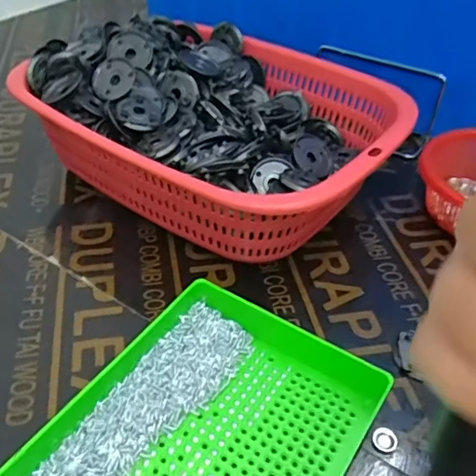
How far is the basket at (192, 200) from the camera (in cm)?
49.0
